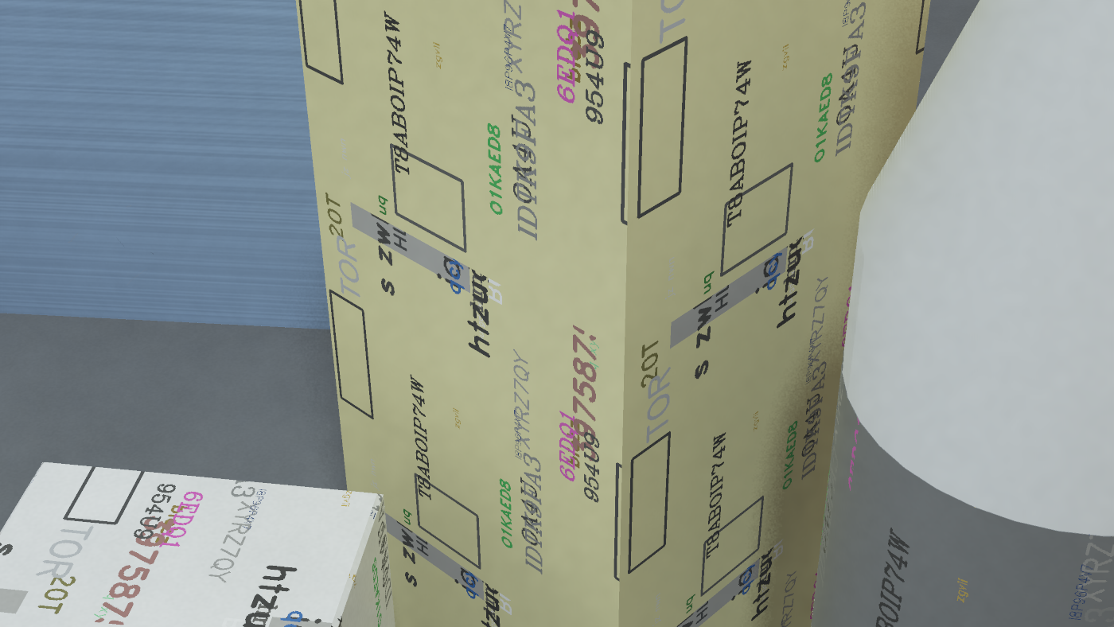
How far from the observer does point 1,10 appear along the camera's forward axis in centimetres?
38.9

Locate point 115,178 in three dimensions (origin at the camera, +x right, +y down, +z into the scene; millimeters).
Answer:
(-109, -33, 413)

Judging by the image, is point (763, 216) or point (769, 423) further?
point (769, 423)

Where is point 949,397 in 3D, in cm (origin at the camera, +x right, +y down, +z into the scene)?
(4.8, 1.0, 20.2)

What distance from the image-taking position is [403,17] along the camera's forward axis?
0.786 ft

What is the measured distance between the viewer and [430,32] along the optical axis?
23.7cm

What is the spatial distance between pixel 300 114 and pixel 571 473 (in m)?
0.168

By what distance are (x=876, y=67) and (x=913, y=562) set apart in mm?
80

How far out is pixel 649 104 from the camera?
217 mm

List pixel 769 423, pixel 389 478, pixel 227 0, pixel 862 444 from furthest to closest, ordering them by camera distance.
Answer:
pixel 227 0 → pixel 389 478 → pixel 769 423 → pixel 862 444

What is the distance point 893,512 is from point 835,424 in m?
0.020

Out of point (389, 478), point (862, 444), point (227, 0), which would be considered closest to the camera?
point (862, 444)

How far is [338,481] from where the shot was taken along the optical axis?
0.386m

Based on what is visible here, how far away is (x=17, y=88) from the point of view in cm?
40.1

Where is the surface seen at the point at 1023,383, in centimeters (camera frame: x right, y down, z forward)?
(5.4, 0.8, 19.5)

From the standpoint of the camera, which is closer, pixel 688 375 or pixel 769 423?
pixel 688 375

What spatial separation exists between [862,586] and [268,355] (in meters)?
0.228

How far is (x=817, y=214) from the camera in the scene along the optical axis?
0.262 meters

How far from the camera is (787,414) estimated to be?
28.3 centimetres

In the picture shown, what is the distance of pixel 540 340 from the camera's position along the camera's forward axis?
0.250 metres

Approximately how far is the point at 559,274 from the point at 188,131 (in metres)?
0.190

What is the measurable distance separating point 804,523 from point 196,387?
17.4cm

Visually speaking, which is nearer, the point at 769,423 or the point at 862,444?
the point at 862,444
